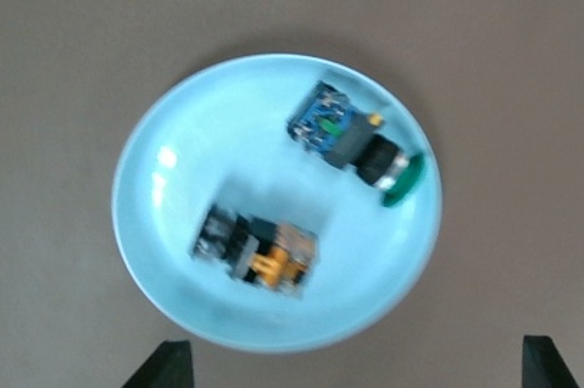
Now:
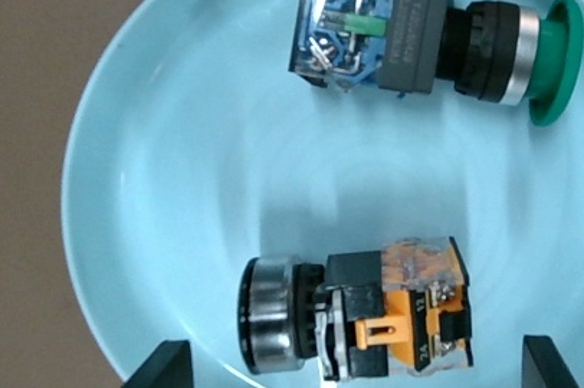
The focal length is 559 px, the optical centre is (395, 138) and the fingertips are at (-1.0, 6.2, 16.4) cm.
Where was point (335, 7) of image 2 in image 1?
[321, 114]
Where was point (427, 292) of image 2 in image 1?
[293, 256]
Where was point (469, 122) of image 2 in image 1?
[352, 184]
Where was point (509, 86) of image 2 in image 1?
[379, 181]
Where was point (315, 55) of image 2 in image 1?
[301, 129]
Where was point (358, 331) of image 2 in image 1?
[254, 260]
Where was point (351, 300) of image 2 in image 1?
[255, 243]
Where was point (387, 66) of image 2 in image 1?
[332, 152]
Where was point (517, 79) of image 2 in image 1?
[384, 182]
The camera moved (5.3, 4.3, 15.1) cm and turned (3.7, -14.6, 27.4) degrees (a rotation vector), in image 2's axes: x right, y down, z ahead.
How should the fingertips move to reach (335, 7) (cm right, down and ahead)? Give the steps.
Same point in image 1: (321, 114)
Lens distortion: small
With the camera's turn undone = (321, 114) rotated by (-3.7, 14.6, -27.4) degrees = (465, 152)
Shift in y = 152 - 7 = 145 px
Pixels from centre = 152 - 138 = 14 px
Depth = (focal length * move down - pixels from centre * move ahead) / shift = (559 * 4.3 - 14 * 15.1) / 145 = (2403.7 - 211.4) / 145 = 2192.3 / 145 = 15.1 cm
Right of the camera = (x - centre x) * depth / focal length = (335 - 395) * 15.1 / 559 = -1.6 cm
Down from the camera = (y - centre y) * depth / focal length = (7 - 138) * 15.1 / 559 = -3.5 cm
From the fingertips = (right, down, depth) - fingertips = (-1.6, -3.5, 15.1) - (-1.0, 6.2, 16.4) = (-0.6, -9.7, -1.3) cm
Between the fingers? no
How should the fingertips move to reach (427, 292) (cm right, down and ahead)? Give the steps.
Same point in image 1: (293, 256)
Lens distortion: small
With the camera's turn undone = (293, 256) rotated by (-3.7, 14.6, -27.4) degrees = (506, 294)
Shift in x = 506 - 427 = 79 px
Pixels from centre = 506 - 395 = 111 px
Depth = (focal length * move right - pixels from centre * move ahead) / shift = (559 * 5.3 - 111 * 15.1) / 79 = (2962.7 - 1676.1) / 79 = 1286.6 / 79 = 16.3 cm
Right of the camera = (x - centre x) * depth / focal length = (427 - 395) * 16.3 / 559 = 0.9 cm
Down from the camera = (y - centre y) * depth / focal length = (292 - 138) * 16.3 / 559 = 4.5 cm
From the fingertips = (right, down, depth) - fingertips = (0.9, 4.5, 16.3) - (-1.0, 6.2, 16.4) = (1.9, -1.7, -0.1) cm
Between the fingers? maybe
